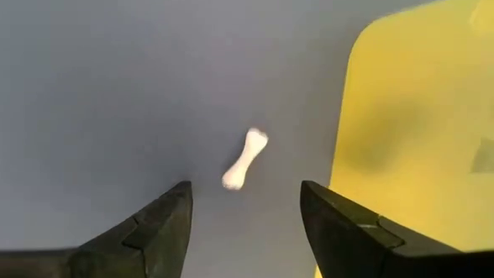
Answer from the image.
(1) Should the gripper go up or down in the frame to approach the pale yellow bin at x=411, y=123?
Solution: up
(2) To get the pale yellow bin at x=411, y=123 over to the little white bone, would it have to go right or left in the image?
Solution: left
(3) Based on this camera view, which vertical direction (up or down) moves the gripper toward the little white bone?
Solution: up
